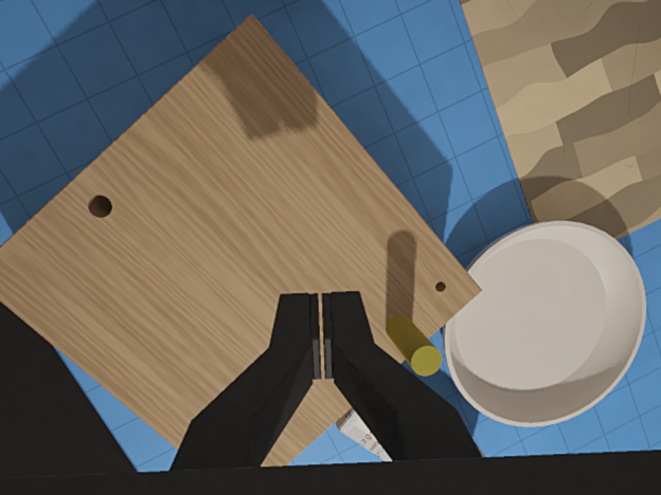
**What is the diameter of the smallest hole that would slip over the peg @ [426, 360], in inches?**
About 0.5 inches.

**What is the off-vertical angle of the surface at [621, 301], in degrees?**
About 40°.

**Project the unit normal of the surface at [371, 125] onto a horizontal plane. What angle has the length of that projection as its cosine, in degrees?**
About 90°.

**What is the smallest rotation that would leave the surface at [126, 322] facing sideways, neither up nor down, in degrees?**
About 90°.

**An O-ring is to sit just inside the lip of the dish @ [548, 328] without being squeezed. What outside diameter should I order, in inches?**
About 4.3 inches.

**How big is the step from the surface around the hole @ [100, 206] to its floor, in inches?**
About 0.7 inches.

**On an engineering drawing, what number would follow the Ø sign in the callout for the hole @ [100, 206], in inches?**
About 0.3 inches.

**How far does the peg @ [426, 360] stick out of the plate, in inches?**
About 1.4 inches.

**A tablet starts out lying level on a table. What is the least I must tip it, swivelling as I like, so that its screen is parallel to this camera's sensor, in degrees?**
About 16°.

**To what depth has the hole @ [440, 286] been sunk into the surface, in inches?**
About 0.2 inches.

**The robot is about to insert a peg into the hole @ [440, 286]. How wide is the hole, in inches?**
About 0.2 inches.

